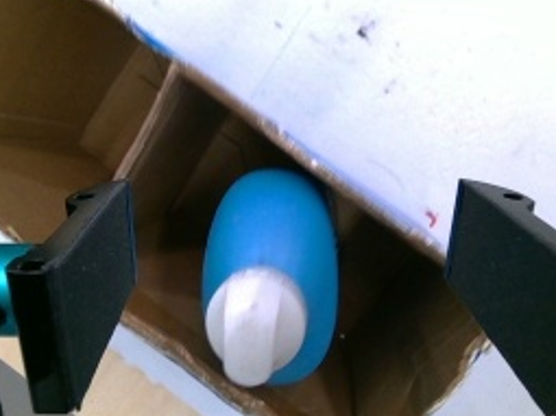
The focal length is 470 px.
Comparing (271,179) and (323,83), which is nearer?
(271,179)

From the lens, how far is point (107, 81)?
13.20 inches

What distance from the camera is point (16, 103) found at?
0.848 feet

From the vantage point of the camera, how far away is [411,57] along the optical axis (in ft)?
1.062

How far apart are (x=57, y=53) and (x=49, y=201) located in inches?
3.59

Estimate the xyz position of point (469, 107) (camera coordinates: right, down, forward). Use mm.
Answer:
(128, -68, 324)

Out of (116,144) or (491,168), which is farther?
(116,144)

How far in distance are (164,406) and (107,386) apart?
0.050m

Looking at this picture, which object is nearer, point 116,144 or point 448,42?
point 448,42

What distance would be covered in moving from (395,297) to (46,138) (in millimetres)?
256

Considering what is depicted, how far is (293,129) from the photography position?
13.26 inches

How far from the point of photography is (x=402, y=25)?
32.2 cm

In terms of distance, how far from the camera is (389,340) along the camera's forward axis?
0.279 metres

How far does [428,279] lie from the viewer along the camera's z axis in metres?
0.287

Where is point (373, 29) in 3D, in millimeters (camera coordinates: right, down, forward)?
(65, -122, 324)

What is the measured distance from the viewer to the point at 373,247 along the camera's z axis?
338 millimetres

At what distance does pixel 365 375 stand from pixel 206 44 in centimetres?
24.5

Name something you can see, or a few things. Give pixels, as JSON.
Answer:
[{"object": "blue bottle", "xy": [273, 266]}]
